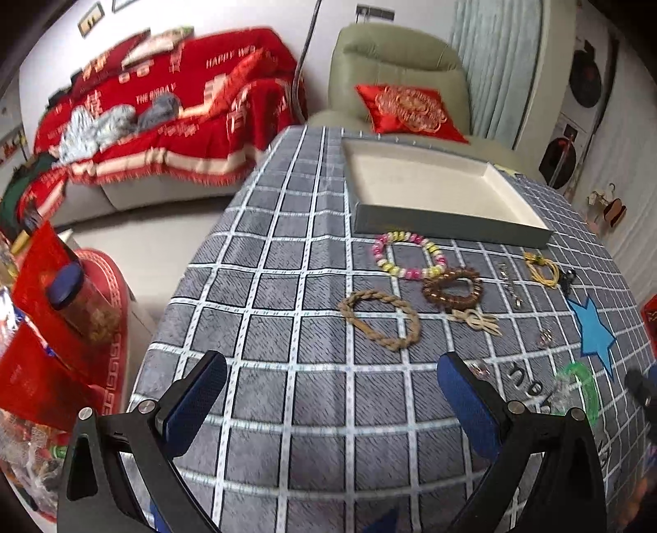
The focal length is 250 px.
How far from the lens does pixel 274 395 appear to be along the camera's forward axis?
0.148 meters

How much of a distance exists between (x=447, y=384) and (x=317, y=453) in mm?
87

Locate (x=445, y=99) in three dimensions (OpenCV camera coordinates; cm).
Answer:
(59.6, -94.9, 97.0)

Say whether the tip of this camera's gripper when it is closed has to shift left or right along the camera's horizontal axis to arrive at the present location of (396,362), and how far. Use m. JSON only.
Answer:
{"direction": "right", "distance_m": 0.046}

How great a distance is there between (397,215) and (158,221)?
1326 mm

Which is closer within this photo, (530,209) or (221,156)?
(530,209)

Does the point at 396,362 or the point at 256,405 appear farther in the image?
the point at 396,362

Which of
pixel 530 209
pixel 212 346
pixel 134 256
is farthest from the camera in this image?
pixel 134 256

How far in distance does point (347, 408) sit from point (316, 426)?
0.022 metres

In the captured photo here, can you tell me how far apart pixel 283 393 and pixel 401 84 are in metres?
1.359

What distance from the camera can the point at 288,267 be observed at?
0.219 meters

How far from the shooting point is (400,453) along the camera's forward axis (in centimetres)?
12.4

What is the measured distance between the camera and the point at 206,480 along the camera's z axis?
0.103 m

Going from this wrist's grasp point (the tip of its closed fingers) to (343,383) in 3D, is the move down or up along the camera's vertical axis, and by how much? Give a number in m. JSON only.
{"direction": "down", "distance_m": 0.032}

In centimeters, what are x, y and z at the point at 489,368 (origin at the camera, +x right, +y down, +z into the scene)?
(12.3, 6.9, 16.1)

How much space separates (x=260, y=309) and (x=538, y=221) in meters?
0.391

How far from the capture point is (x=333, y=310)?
191 millimetres

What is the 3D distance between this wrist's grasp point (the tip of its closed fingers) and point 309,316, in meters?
0.059

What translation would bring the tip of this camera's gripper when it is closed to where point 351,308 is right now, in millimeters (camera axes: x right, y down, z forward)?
(16, -14, 61)

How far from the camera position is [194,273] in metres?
0.199

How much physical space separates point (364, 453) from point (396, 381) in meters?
0.053

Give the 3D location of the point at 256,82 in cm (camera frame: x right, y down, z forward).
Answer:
(-27.5, -72.7, 68.7)

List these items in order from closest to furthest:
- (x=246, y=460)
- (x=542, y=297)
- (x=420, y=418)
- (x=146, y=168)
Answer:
(x=246, y=460) < (x=420, y=418) < (x=542, y=297) < (x=146, y=168)

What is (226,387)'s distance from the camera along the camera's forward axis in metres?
0.147

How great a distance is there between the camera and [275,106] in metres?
0.733

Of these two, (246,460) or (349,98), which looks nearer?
(246,460)

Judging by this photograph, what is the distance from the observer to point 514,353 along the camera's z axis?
6.68 inches
